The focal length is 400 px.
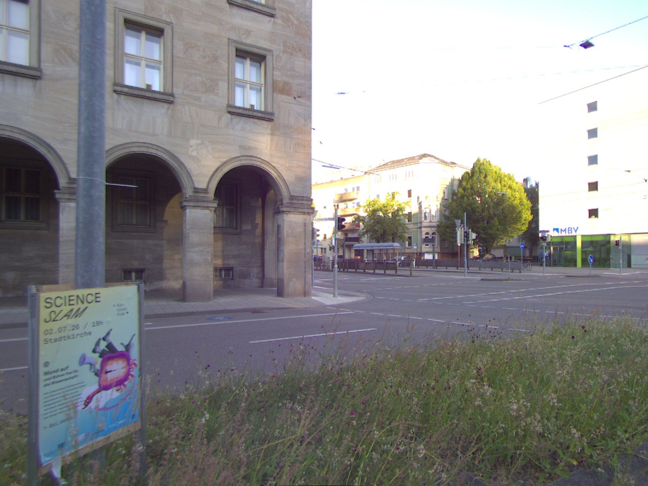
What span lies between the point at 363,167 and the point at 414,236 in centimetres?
1819

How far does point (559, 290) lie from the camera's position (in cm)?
1675

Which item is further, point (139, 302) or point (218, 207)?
point (218, 207)

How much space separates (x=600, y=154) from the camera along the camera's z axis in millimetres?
50308

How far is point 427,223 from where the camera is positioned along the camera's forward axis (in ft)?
207

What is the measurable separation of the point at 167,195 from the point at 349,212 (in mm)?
60364

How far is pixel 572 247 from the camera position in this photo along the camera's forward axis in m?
48.8

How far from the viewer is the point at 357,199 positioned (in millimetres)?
77571

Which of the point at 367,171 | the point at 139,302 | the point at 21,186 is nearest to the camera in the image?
the point at 139,302

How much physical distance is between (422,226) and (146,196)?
5226cm

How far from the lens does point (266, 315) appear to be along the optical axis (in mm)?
11008

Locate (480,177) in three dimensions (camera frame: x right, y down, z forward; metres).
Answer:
(22.18, -9.01, 56.75)

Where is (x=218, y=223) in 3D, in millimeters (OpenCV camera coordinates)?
(-4712, -822, 17792)

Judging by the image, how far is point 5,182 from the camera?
46.3 ft

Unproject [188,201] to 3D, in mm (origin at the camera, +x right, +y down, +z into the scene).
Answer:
(-4605, -1346, 13501)

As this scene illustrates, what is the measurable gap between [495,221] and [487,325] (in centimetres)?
4966

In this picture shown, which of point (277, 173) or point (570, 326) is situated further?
point (277, 173)

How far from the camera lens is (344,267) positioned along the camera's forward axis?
3912cm

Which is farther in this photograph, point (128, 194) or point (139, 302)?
point (128, 194)

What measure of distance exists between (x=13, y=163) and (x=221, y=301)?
8.96m

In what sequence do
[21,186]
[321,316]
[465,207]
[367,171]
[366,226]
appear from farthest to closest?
1. [367,171]
2. [366,226]
3. [465,207]
4. [21,186]
5. [321,316]

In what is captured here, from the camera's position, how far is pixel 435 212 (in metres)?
63.5

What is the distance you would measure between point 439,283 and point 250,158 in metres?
12.4
